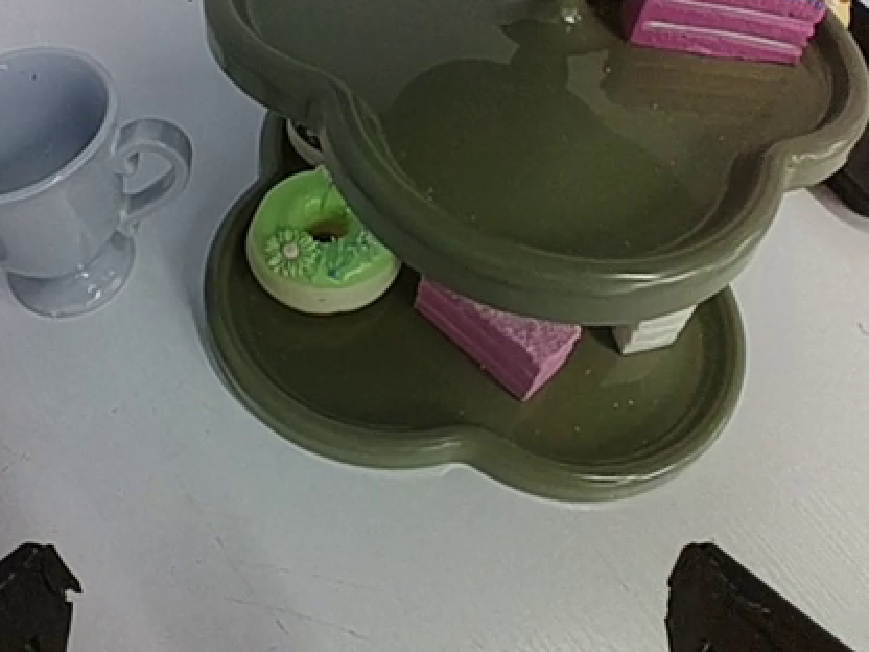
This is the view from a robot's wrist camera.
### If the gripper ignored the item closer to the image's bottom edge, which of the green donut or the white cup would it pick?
the white cup

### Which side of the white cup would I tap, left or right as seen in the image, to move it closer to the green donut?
left

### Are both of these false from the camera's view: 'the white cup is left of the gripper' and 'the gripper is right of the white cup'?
no

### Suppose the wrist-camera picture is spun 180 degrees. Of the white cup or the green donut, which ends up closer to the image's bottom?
the white cup

